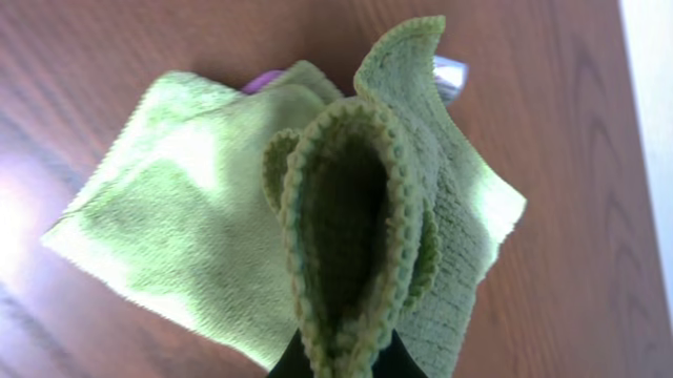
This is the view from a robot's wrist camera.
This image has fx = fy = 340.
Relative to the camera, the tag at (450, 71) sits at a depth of 280 mm.
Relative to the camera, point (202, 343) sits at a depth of 210 mm.
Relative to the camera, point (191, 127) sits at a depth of 171 mm.
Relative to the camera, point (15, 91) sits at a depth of 154 mm.
